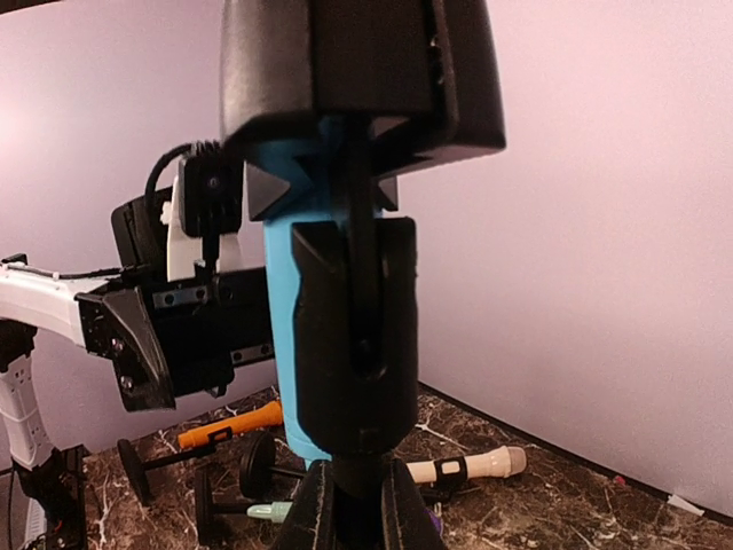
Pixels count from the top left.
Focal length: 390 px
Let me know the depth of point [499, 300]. around 61.7 cm
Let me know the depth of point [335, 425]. around 6.5 cm
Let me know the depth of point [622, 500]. around 40.7 cm
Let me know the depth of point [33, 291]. around 30.1 cm
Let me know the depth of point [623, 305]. around 43.8 cm
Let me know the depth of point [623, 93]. around 36.2 cm
